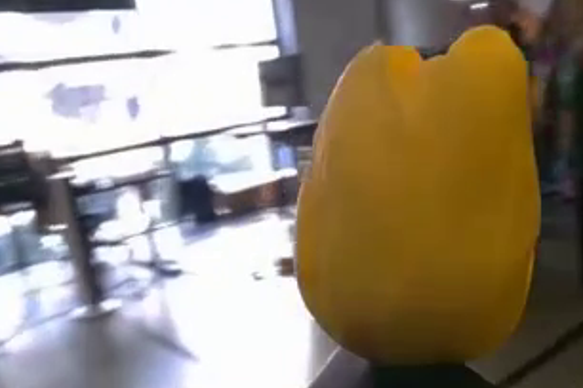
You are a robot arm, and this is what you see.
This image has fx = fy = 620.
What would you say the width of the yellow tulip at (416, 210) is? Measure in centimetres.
Approximately 3.4 cm.

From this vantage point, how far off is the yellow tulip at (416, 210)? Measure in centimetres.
Approximately 8.3 cm.

